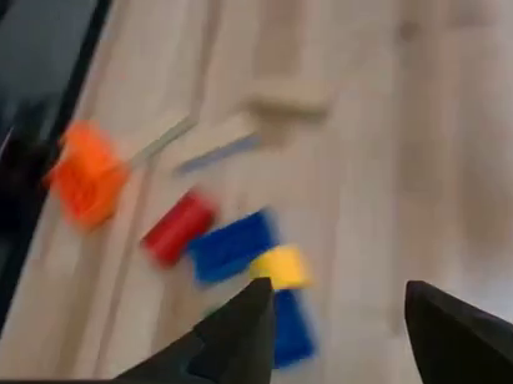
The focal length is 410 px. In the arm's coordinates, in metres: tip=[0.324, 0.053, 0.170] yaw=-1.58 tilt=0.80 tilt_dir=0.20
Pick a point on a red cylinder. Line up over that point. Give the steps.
Red cylinder: at (187, 222)
Spot straight below the gripper: (377, 361)
Error right in the picture ≈ -0.132 m
Error up in the picture ≈ 0.099 m
Picture right, in the arm's axes = (cos(yaw), sin(yaw)) = (cos(-1.58), sin(-1.58)) = (-0.009, -1.000)
Picture up, in the arm's axes = (-sin(yaw), cos(yaw)) = (1.000, -0.009)
Move = error right × picture right + error up × picture up = -0.132 × (-0.009, -1.000) + 0.099 × (1.000, -0.009) = (0.100, 0.131) m
Target = tip + move = (0.324, 0.053) + (0.100, 0.131) = (0.424, 0.184) m
Distance to move = √(0.100² + 0.131²) = 0.165 m
Lined up before the move (within 0.02 m)? 0.165 ≥ 0.02, so no
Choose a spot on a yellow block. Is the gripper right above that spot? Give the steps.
Yellow block: at (278, 266)
Spot straight below the gripper: (377, 361)
Error right in the picture ≈ -0.062 m
Error up in the picture ≈ 0.061 m
Picture right, in the arm's axes = (cos(yaw), sin(yaw)) = (cos(-1.58), sin(-1.58)) = (-0.009, -1.000)
Picture up, in the arm's axes = (-sin(yaw), cos(yaw)) = (1.000, -0.009)
Move = error right × picture right + error up × picture up = -0.062 × (-0.009, -1.000) + 0.061 × (1.000, -0.009) = (0.062, 0.061) m
Target = tip + move = (0.324, 0.053) + (0.062, 0.061) = (0.386, 0.114) m
Distance to move = √(0.062² + 0.061²) = 0.087 m
Lined up (within 0.02 m)? 0.087 ≥ 0.02, so no
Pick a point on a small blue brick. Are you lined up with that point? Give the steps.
Small blue brick: at (222, 251)
Spot straight below the gripper: (377, 361)
Error right in the picture ≈ -0.103 m
Error up in the picture ≈ 0.075 m
Picture right, in the arm's axes = (cos(yaw), sin(yaw)) = (cos(-1.58), sin(-1.58)) = (-0.009, -1.000)
Picture up, in the arm's axes = (-sin(yaw), cos(yaw)) = (1.000, -0.009)
Move = error right × picture right + error up × picture up = -0.103 × (-0.009, -1.000) + 0.075 × (1.000, -0.009) = (0.076, 0.102) m
Target = tip + move = (0.324, 0.053) + (0.076, 0.102) = (0.400, 0.155) m
Distance to move = √(0.076² + 0.102²) = 0.127 m
Lined up (within 0.02 m)? 0.127 ≥ 0.02, so no
